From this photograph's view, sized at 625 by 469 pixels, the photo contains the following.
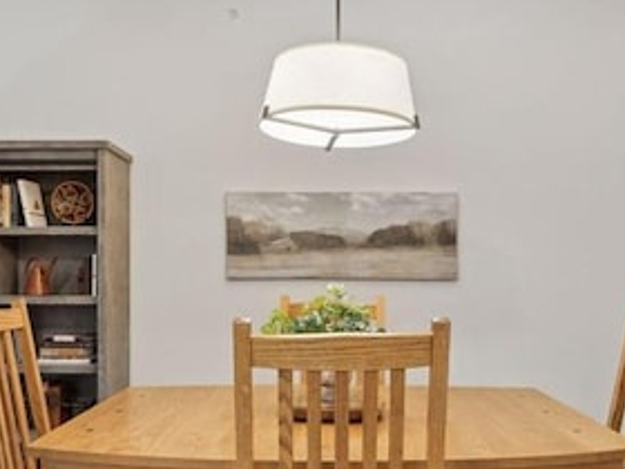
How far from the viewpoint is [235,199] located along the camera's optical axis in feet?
13.3

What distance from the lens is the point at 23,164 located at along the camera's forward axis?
3546 mm

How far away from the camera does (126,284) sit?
397 centimetres

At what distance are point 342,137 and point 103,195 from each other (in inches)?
61.3

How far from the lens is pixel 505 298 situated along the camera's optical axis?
13.6ft

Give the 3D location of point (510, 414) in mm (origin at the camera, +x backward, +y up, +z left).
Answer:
(-2284, -542, -586)

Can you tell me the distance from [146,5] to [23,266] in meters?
1.56

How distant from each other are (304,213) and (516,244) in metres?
1.16

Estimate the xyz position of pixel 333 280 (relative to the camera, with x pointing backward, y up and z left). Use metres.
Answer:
(-4.08, -0.25, -0.10)

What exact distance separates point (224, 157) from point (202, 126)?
0.68ft

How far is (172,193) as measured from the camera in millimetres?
4074

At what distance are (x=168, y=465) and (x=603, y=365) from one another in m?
3.12

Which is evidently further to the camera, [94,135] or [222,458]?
[94,135]

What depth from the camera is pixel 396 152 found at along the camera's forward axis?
4.12 m

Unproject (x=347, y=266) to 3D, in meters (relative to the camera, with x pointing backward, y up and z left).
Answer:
(-4.05, -0.18, -0.18)

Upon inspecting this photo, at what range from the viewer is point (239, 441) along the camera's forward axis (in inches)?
61.1

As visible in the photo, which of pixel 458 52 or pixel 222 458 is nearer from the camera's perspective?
pixel 222 458

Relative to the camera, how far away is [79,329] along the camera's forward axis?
387 centimetres

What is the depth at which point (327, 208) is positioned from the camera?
408 cm

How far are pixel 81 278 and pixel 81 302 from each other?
1.17 ft
